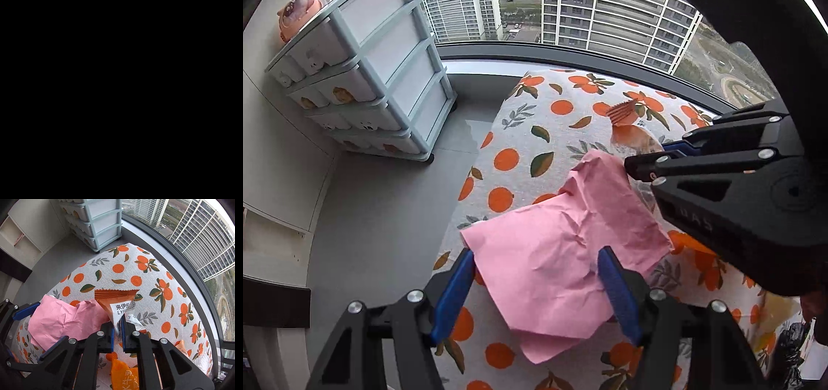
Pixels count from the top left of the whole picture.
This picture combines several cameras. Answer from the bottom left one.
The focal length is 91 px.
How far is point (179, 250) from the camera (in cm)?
66.9
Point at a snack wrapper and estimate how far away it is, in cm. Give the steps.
Pixel: (117, 300)
Endpoints: (94, 297), (125, 311)
Apparent size = √((125 − 94)² + (311 − 297)²) = 34 px
Real size ≈ 3.6 cm
Depth = focal length × real size ÷ apparent size = 91 × 3.6 ÷ 34 = 9.6 cm
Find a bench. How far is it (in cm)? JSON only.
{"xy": [147, 269], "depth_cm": 16.7}
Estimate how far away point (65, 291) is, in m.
0.148
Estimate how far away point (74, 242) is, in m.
0.929
